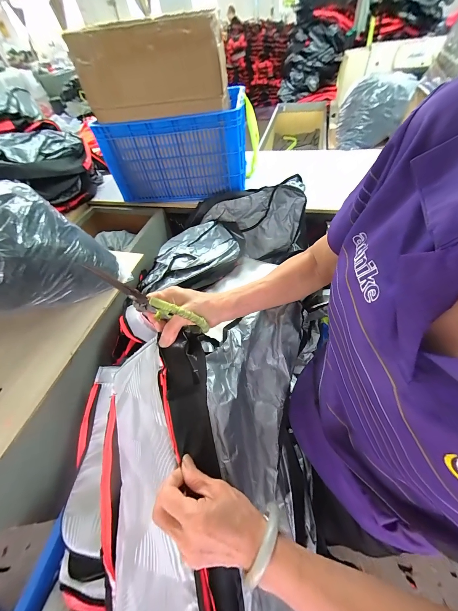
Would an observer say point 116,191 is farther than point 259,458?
Yes

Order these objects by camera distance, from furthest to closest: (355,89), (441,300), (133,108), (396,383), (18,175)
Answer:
(355,89) → (18,175) → (133,108) → (396,383) → (441,300)

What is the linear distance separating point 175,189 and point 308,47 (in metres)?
1.871

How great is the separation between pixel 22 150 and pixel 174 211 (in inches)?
24.75

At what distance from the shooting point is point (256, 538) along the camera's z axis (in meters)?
0.219

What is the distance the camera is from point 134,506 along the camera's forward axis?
15.07 inches

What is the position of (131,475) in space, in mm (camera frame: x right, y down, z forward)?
(-176, 308, 409)

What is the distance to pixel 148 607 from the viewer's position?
0.306 meters

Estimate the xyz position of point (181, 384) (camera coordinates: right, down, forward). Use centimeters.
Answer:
(-6.6, 11.0, 31.5)

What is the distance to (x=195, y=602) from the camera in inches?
9.65

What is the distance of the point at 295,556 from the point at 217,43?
1.124 m

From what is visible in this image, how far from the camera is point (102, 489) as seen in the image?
47.7 centimetres

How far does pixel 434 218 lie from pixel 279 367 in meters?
0.357

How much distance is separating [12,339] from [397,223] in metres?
0.969

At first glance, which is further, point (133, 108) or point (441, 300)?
point (133, 108)

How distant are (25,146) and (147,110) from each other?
56.4cm

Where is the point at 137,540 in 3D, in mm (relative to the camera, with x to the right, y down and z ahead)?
(-146, 374, 357)

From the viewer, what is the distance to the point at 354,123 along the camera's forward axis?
3.929 ft

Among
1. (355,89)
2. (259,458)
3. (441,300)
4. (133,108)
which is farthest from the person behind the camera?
(355,89)

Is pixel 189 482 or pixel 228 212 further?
pixel 228 212

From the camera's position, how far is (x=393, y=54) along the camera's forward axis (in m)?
1.249

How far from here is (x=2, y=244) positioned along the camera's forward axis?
52.9cm

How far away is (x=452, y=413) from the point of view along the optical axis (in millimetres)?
140
